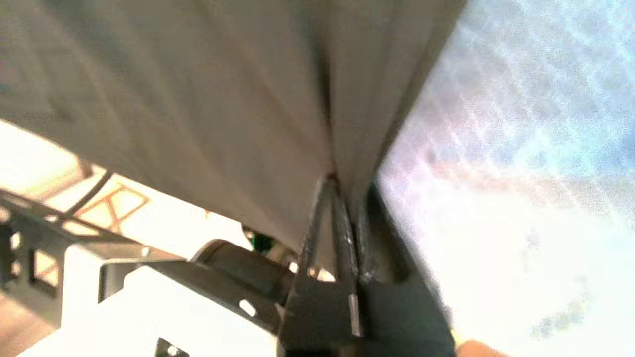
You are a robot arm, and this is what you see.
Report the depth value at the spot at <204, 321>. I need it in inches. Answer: 13.0 inches
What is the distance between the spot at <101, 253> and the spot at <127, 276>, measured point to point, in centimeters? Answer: 4.0 centimeters
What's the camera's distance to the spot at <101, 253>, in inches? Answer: 14.1 inches
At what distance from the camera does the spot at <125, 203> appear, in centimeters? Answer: 133.1 centimeters
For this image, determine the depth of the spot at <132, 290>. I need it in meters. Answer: 0.337 meters
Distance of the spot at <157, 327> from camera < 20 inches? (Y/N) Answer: Y
